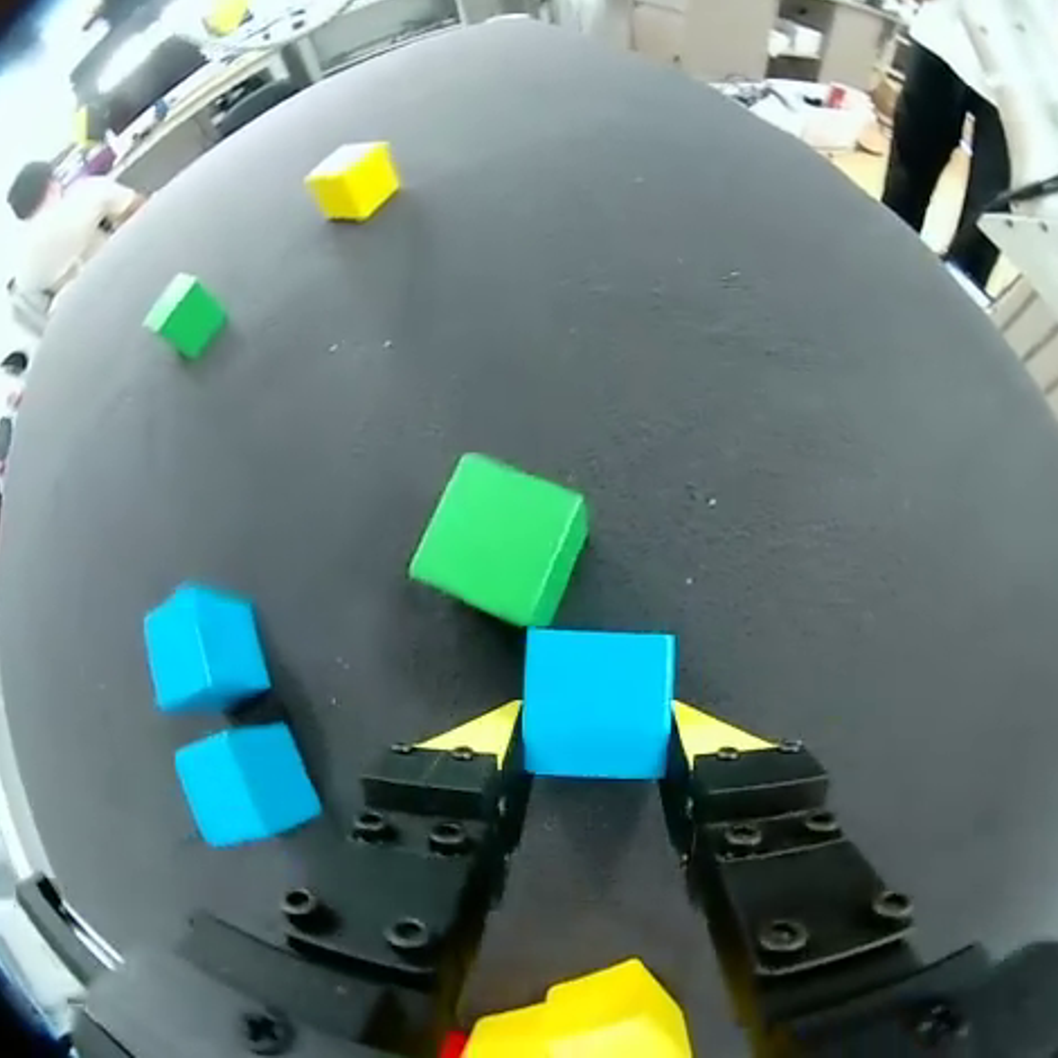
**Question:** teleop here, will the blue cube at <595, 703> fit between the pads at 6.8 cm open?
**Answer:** yes

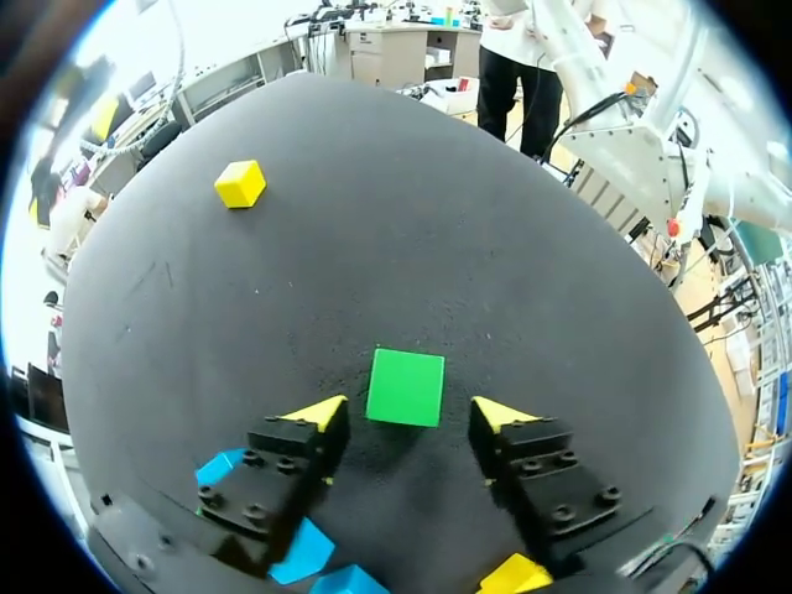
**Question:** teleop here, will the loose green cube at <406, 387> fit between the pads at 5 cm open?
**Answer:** yes

